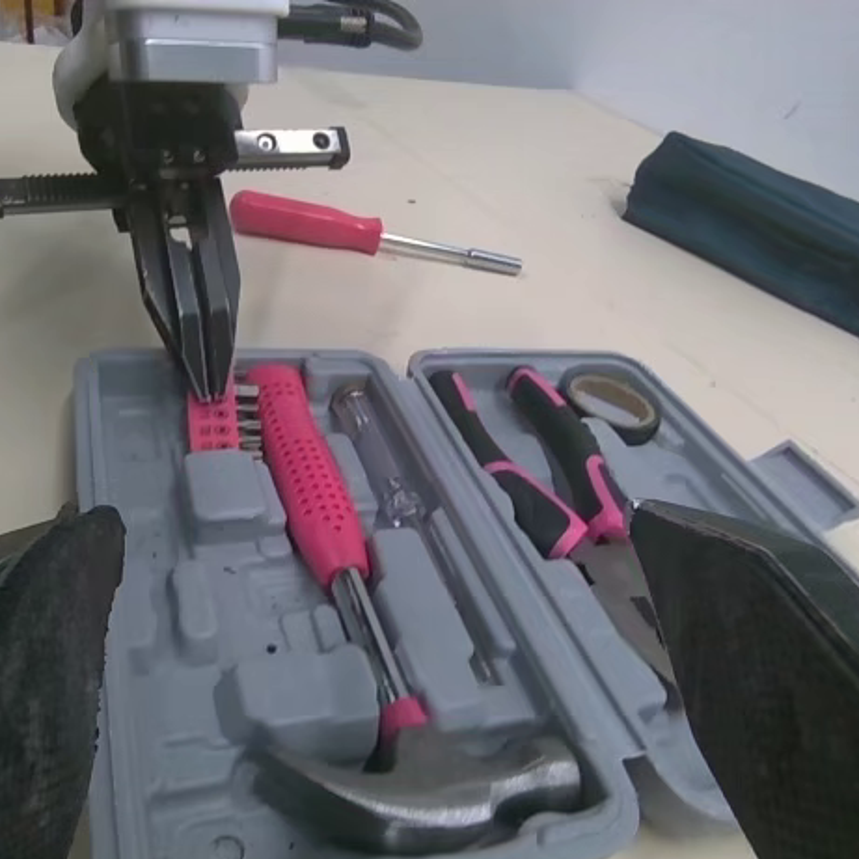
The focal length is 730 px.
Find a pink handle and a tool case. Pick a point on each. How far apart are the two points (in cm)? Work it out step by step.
Pink handle: pixel (313, 492), depth ~ 22.1 cm
Tool case: pixel (230, 660), depth ~ 18.0 cm
Gap across the image ~ 4.4 cm
Depth gap = 22.1 - 18.0 = 4.1 cm
Distance = sqrt(gap across the image**2 + depth gap**2) = sqrt(4.4**2 + 4.1**2) = 6.0 cm
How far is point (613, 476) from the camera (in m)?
0.26
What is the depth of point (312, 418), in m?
0.26
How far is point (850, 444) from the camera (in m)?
0.35
